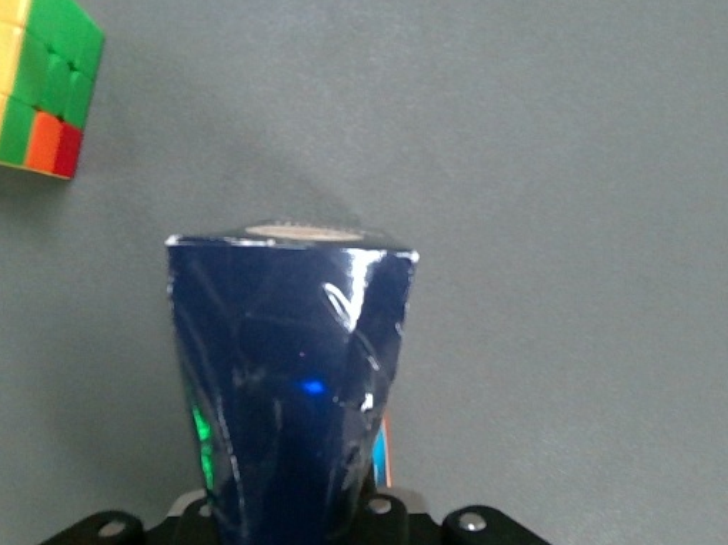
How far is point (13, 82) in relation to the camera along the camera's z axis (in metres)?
0.142

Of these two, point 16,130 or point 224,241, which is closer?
point 224,241

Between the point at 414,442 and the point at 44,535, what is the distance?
16.8cm

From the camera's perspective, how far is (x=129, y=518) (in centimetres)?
10.9

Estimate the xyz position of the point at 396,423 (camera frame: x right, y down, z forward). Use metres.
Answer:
(0.013, 0.064, 0.236)

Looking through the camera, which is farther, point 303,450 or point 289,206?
point 289,206

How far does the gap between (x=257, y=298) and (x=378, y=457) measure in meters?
0.127

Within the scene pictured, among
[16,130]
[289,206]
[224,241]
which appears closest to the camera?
[224,241]

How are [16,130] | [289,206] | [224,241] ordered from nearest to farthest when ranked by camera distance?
[224,241] → [16,130] → [289,206]

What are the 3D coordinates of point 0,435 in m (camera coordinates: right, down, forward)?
(-0.157, 0.071, 0.231)

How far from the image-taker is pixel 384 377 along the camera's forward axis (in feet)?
0.320

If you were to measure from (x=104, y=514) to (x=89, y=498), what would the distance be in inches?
5.91

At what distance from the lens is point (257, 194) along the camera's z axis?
0.723 feet

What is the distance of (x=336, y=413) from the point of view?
88 mm

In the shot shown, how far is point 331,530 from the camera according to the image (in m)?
0.092

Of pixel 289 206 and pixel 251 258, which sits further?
pixel 289 206

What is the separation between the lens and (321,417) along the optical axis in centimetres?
8.8

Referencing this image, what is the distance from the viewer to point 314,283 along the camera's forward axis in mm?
85

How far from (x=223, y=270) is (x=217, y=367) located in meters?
0.015

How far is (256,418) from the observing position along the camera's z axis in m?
0.087

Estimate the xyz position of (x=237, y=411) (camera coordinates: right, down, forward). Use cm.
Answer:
(-2.0, 2.2, 8.7)
